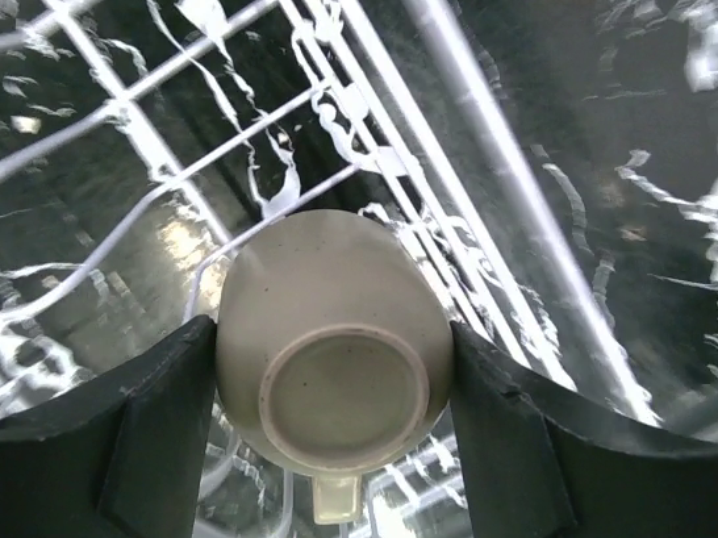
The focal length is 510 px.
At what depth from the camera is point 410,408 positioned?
11.8 cm

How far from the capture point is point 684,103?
0.206 meters

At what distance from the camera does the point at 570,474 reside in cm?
7.0

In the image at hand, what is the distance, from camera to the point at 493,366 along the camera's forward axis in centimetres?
10.9

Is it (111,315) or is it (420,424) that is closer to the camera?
(420,424)

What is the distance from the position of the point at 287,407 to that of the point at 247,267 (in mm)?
40

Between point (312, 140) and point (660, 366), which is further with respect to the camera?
point (660, 366)

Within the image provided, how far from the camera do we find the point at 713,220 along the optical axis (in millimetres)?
222

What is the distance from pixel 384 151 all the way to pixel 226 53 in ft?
0.229

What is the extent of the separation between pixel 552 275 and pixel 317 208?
105 mm

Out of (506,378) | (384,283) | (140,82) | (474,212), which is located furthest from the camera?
(474,212)

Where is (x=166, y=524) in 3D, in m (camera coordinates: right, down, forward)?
(-0.036, 0.048, 0.095)

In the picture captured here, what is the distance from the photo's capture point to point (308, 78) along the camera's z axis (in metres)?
0.192

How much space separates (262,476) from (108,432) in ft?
0.613

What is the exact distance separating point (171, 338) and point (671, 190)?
0.676ft

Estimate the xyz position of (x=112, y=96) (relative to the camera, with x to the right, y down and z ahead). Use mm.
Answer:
(-93, -65, 189)

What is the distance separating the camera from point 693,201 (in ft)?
0.718

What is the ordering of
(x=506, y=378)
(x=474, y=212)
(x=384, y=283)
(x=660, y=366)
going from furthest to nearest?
1. (x=660, y=366)
2. (x=474, y=212)
3. (x=384, y=283)
4. (x=506, y=378)

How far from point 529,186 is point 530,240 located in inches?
0.90

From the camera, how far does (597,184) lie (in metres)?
0.213

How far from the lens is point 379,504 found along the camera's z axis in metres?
0.251

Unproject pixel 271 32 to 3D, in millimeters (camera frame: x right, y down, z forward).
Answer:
(-32, -87, 187)

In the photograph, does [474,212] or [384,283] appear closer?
[384,283]
